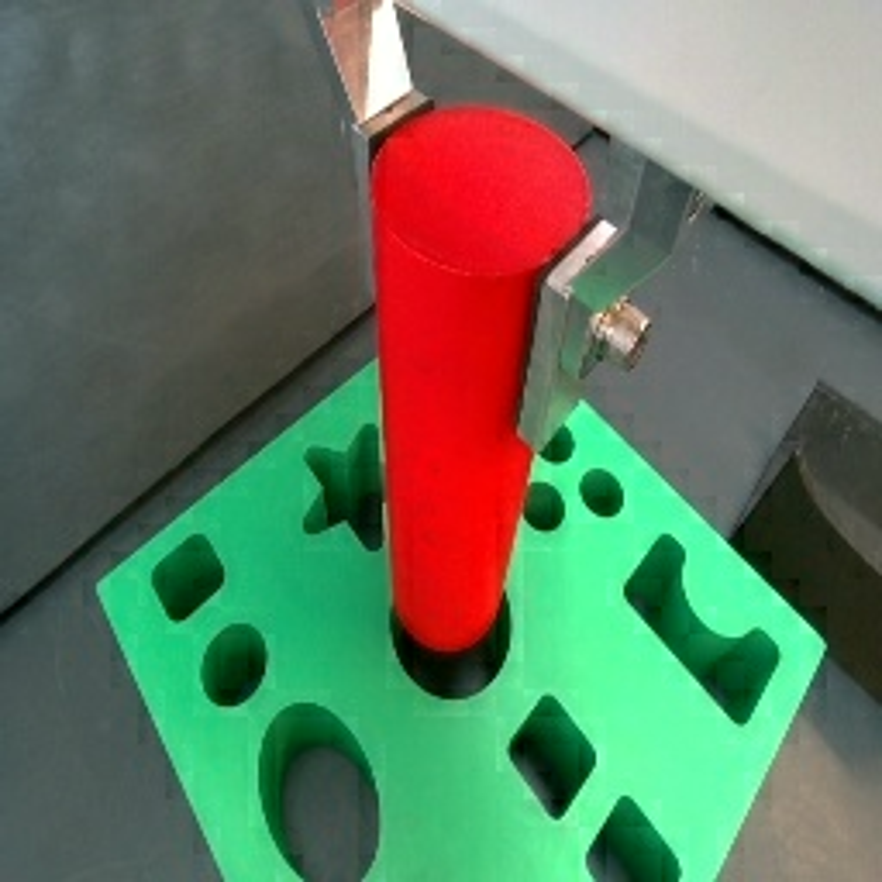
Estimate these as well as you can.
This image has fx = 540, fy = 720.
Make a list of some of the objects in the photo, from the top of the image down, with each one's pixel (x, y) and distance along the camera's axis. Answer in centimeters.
- black plastic part: [811, 525], 26.2 cm
- black plastic part: [442, 673], 27.1 cm
- green shape sorter board: [639, 708], 22.1 cm

